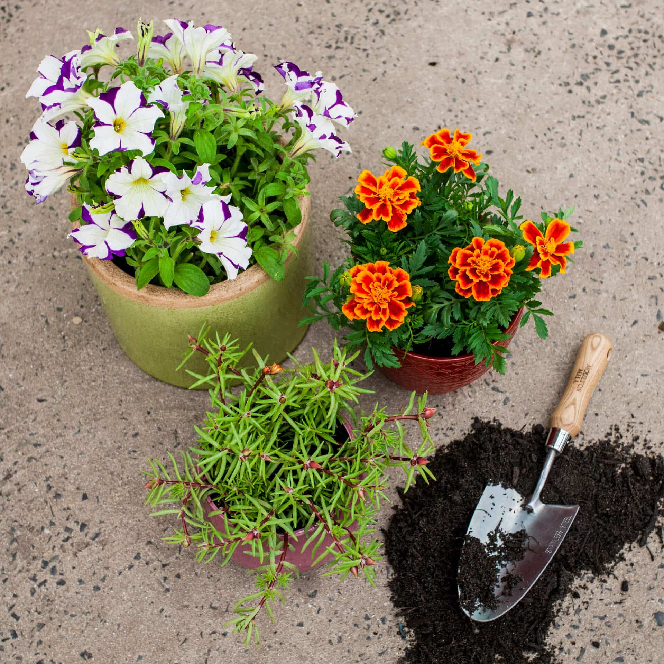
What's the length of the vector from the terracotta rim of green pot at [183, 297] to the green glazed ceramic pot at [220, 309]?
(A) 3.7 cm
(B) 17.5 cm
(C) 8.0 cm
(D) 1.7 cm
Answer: A
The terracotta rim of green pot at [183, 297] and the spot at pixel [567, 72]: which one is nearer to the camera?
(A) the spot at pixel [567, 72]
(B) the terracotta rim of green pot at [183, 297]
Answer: B
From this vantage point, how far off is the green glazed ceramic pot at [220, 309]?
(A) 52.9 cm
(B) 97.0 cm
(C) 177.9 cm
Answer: B
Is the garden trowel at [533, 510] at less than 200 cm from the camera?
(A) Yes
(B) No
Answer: A
